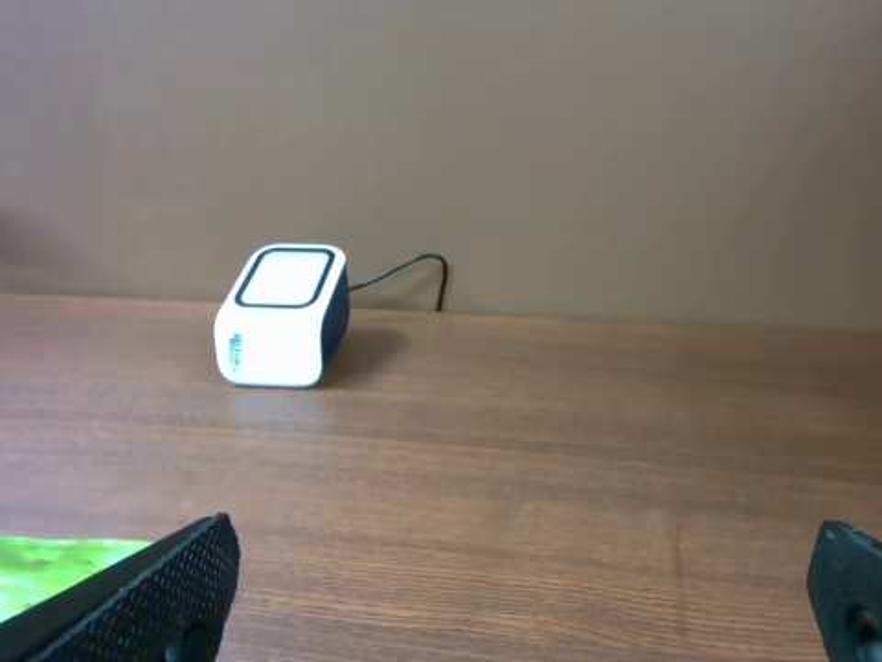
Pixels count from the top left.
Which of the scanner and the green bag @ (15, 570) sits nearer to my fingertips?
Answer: The green bag.
